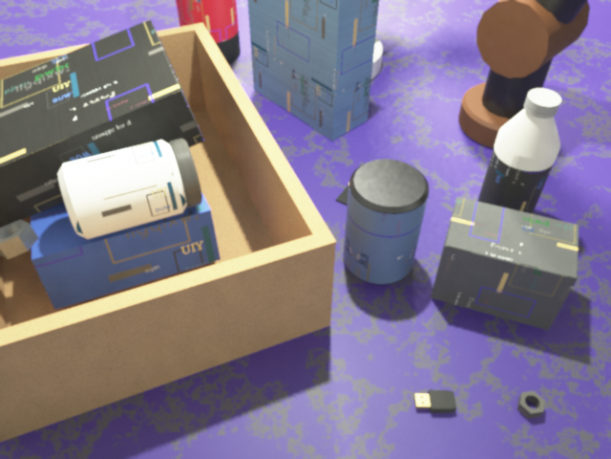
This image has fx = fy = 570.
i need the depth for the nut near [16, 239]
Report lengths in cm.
About 49.7 centimeters
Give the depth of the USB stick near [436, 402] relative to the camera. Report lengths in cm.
About 48.2 centimeters
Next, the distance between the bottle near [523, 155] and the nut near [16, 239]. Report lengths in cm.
About 47.3 centimeters
